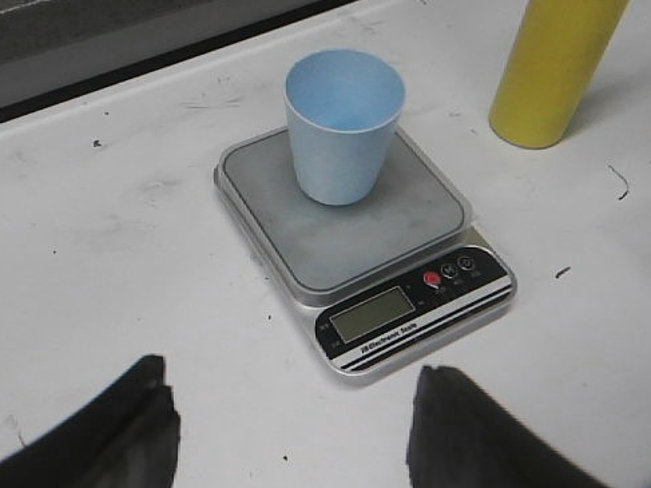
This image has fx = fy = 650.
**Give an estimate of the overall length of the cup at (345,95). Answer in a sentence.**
The true length of the cup at (345,95), not its pixel size, is 99mm.

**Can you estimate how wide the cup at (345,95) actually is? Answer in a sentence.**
The span of the cup at (345,95) from edge to edge is 66mm.

